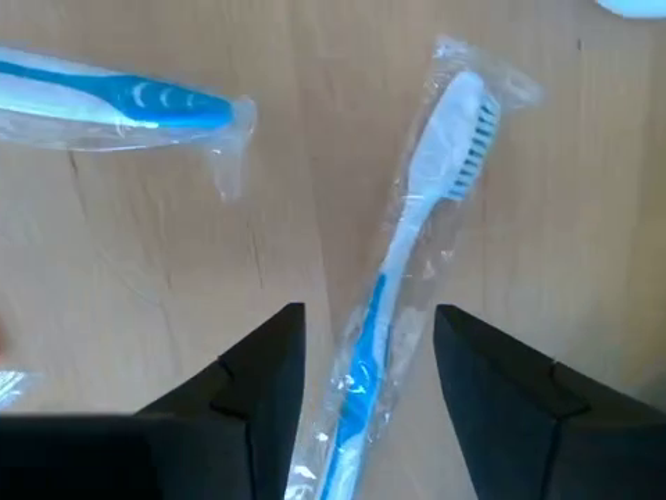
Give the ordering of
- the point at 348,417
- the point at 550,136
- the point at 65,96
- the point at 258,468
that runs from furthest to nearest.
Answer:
the point at 348,417
the point at 550,136
the point at 65,96
the point at 258,468

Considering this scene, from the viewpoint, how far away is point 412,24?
0.354 ft

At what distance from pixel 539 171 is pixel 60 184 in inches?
4.97

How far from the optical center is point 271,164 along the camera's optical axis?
117 millimetres

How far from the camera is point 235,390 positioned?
0.065 metres

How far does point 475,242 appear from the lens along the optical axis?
0.427 ft

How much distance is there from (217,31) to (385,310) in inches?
3.41

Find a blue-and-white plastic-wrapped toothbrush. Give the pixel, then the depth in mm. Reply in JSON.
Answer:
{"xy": [411, 264], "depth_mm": 131}

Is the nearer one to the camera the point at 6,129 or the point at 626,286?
the point at 6,129

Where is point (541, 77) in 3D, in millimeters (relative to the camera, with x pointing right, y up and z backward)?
(54, 44, -115)

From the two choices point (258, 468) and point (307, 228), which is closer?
point (258, 468)

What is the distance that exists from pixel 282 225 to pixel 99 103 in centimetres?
5.2

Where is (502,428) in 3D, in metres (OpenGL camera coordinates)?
(0.028, -0.029, -0.074)

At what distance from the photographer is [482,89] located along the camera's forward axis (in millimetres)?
115

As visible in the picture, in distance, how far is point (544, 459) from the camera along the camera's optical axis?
2.49 inches

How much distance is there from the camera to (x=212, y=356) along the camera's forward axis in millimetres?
135

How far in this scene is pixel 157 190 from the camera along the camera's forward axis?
0.380 ft

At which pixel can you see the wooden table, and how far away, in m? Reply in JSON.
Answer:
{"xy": [99, 250], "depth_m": 0.120}

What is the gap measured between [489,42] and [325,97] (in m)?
0.043
